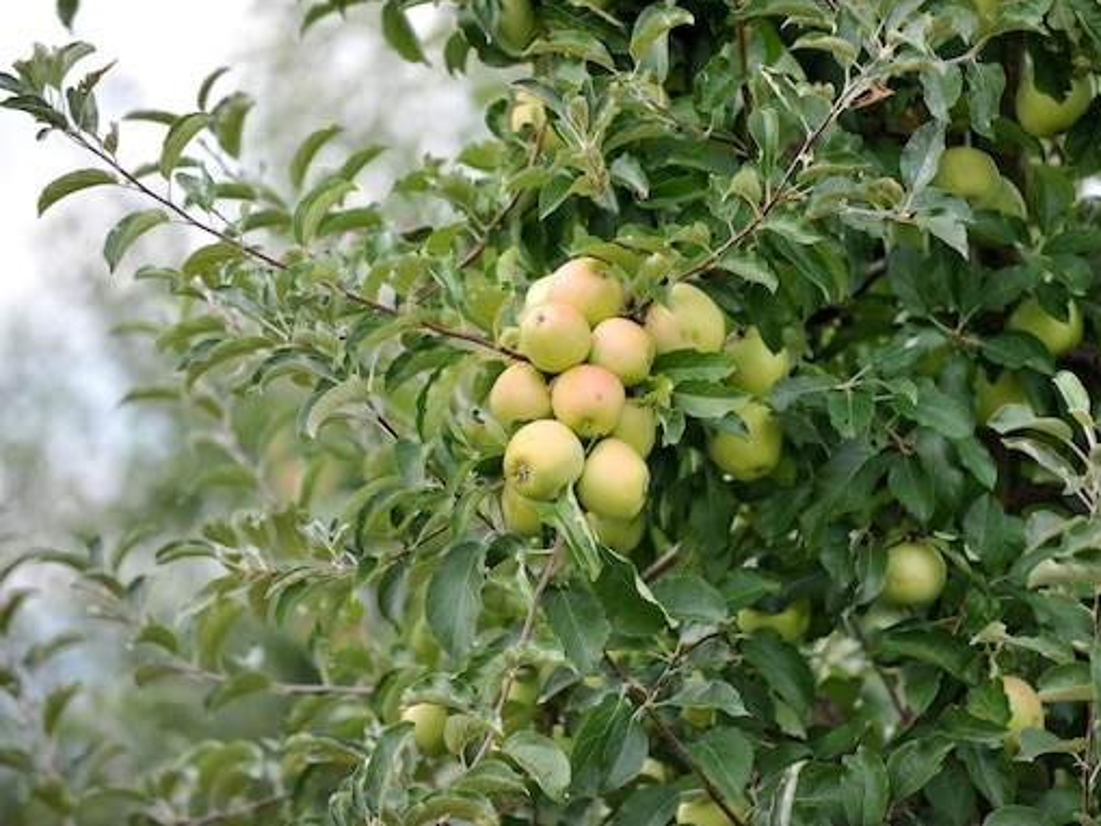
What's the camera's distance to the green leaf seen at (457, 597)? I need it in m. 1.68
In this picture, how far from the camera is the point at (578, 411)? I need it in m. 1.65
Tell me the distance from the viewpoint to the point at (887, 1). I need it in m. 1.66
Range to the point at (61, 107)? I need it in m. 1.66
